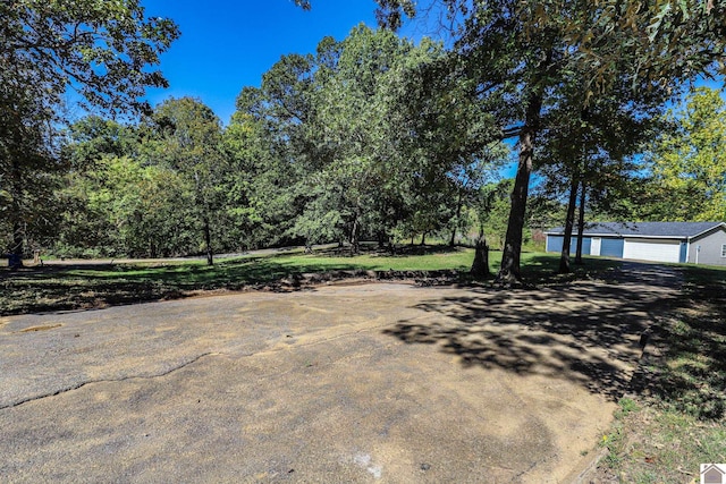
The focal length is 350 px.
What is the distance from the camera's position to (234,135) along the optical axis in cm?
2759

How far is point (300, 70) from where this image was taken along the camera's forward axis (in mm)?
26297

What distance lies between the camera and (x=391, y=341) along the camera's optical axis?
191 inches

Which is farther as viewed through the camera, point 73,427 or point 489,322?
point 489,322

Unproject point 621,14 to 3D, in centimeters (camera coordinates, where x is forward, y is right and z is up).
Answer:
(287, 214, 189)

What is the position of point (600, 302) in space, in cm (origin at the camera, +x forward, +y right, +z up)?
(754, 518, -131)

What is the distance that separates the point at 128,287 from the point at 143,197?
7.72m

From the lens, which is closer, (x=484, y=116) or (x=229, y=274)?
(x=484, y=116)

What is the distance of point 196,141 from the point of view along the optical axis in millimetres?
16125

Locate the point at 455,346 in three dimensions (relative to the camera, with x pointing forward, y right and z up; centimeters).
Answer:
(467, 125, -141)

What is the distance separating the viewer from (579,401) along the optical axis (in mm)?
3266

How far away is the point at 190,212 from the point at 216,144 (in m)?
3.53

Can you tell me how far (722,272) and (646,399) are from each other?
1948 cm

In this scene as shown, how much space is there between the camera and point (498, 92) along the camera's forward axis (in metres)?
7.80

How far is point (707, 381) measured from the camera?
3301 millimetres

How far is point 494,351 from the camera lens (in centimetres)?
445

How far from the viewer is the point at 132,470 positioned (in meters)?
2.25

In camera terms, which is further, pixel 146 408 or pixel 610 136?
pixel 610 136

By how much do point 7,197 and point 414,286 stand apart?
33.2ft

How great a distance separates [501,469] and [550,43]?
23.7ft

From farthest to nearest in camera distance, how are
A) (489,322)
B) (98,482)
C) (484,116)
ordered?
(484,116), (489,322), (98,482)

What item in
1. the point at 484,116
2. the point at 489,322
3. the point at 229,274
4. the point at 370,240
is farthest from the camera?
the point at 370,240

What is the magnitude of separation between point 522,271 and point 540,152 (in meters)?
5.66
